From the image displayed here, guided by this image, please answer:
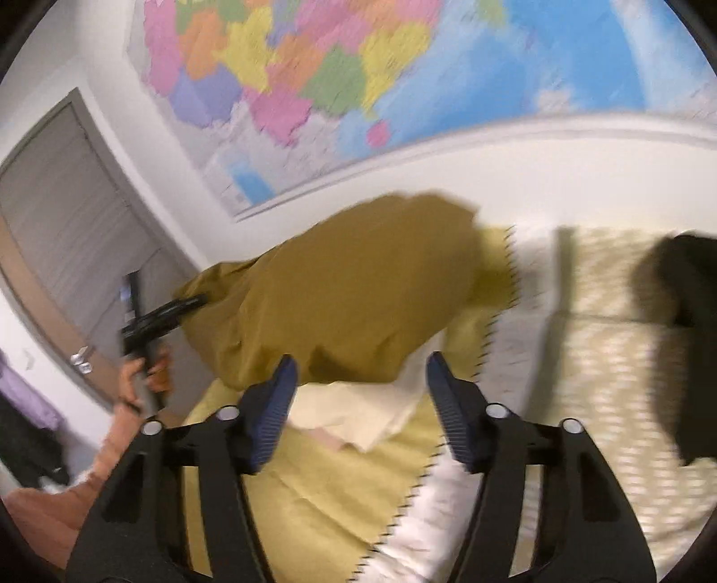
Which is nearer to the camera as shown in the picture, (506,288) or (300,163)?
(506,288)

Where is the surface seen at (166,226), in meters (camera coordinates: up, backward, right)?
(0.309, -1.035, -0.925)

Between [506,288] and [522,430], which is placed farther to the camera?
[506,288]

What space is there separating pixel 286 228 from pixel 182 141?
341mm

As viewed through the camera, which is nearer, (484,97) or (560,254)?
(484,97)

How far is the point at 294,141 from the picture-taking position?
31.5 centimetres

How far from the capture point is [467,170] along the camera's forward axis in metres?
0.23

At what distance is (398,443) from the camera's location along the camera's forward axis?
0.669ft

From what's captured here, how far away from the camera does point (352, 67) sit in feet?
0.63

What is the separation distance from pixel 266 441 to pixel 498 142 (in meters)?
0.25

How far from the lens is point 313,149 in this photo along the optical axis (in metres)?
0.31

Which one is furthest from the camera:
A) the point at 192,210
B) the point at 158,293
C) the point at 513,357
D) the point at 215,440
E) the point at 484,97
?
the point at 158,293

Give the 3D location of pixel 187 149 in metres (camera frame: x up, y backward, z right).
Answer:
(0.329, -0.481, -0.405)

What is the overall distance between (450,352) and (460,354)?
0.01 m

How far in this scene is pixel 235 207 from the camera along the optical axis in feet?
1.89

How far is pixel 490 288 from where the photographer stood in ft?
0.86

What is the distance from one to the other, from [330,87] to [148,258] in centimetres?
124.6

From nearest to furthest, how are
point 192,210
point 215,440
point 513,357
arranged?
point 215,440 → point 513,357 → point 192,210

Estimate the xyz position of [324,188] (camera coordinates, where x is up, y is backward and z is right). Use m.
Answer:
(0.144, -0.363, -0.053)

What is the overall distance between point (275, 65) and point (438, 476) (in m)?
0.42

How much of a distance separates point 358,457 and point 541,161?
0.30 m

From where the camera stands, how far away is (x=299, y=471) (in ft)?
0.73

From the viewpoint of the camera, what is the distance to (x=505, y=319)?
0.751 feet
